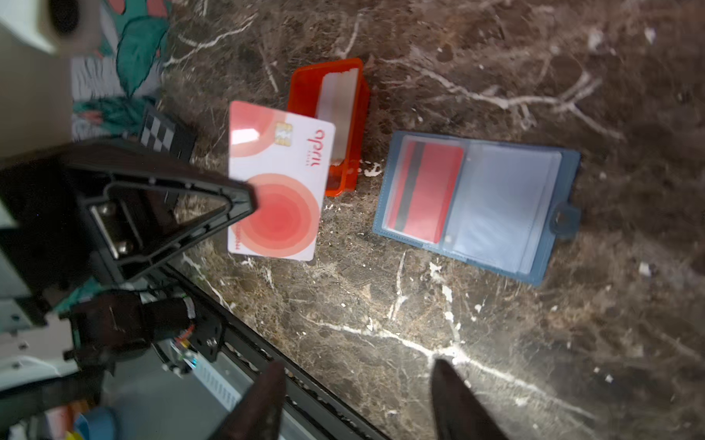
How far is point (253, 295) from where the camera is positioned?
0.388 meters

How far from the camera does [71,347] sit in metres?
0.315

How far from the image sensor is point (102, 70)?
20.72 inches

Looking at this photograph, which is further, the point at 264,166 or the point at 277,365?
the point at 264,166

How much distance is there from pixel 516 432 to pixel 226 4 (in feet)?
2.185

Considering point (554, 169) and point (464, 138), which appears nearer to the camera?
point (554, 169)

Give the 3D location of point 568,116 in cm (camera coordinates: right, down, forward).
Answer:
(17.4, -7.8, 20.9)

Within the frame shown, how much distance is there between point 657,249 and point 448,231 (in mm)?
140

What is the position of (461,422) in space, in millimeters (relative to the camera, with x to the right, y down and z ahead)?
(27, 47, 63)

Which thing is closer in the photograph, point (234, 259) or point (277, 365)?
point (277, 365)

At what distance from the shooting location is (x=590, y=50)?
0.671 ft

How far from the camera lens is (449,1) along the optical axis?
0.860 ft

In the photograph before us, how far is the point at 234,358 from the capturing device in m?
0.404

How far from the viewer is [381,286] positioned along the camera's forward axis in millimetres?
285

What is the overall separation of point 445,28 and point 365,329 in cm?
30.7

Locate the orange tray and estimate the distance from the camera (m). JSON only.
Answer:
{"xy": [301, 88], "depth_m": 0.316}

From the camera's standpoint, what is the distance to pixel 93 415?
0.640m

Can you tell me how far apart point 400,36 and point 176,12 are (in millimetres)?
521
